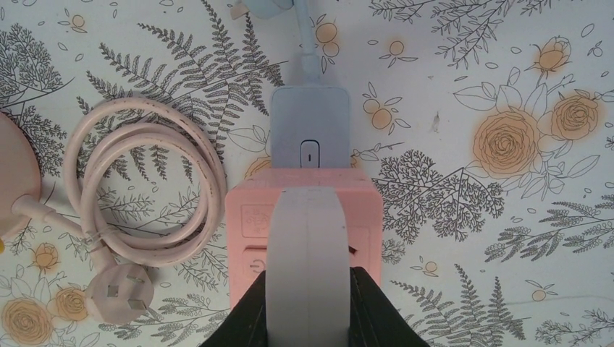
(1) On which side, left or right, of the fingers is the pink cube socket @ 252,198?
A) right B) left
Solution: B
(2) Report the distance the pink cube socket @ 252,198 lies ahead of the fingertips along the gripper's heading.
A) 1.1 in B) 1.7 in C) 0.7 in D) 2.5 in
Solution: A
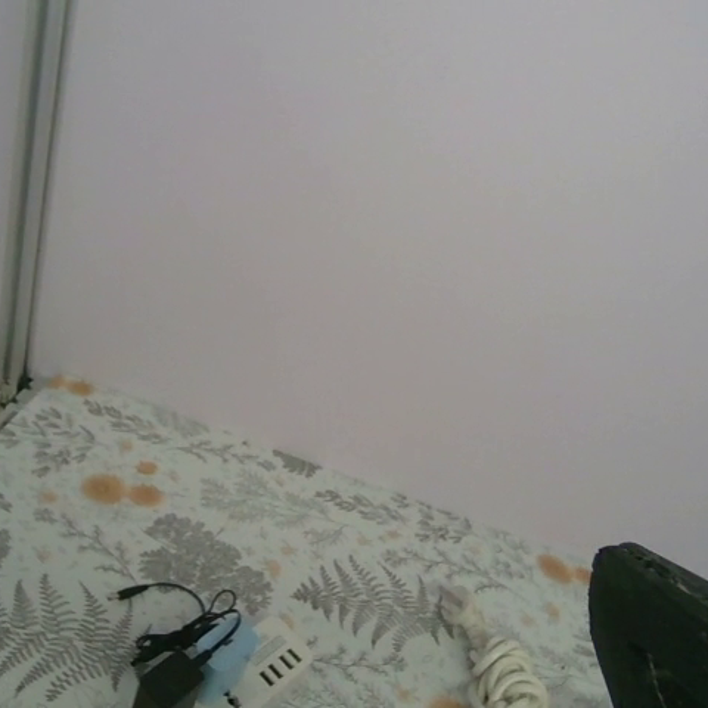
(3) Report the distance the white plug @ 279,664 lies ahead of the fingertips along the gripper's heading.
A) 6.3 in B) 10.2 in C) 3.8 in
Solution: B
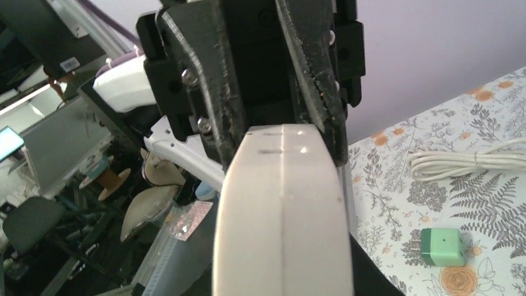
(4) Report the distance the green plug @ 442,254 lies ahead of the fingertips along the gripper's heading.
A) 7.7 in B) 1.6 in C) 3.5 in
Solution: A
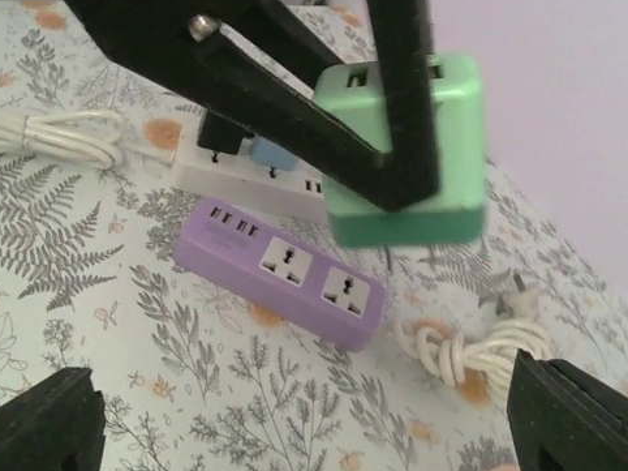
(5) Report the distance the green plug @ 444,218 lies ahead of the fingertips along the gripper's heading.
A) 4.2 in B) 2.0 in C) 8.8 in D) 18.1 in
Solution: B
